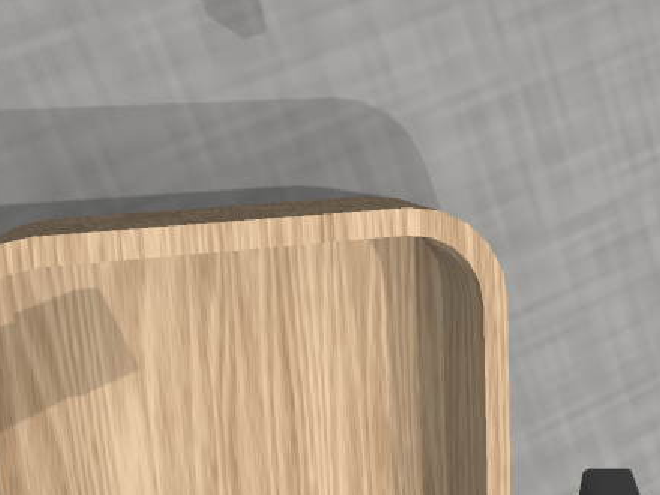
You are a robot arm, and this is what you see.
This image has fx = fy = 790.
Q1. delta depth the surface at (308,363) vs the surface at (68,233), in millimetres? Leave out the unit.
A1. 47

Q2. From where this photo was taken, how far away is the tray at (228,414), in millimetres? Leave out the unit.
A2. 219

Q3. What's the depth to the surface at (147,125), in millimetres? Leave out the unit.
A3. 206

